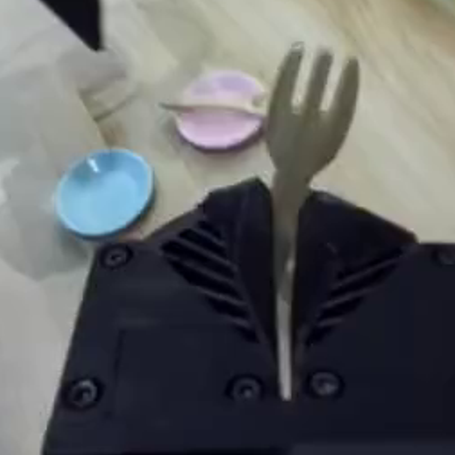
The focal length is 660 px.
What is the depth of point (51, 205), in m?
0.53
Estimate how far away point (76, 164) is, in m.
0.54
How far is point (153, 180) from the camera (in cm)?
53.0
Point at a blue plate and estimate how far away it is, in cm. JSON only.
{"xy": [103, 193], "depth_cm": 52.6}
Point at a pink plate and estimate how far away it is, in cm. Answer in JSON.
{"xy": [216, 128], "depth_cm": 54.5}
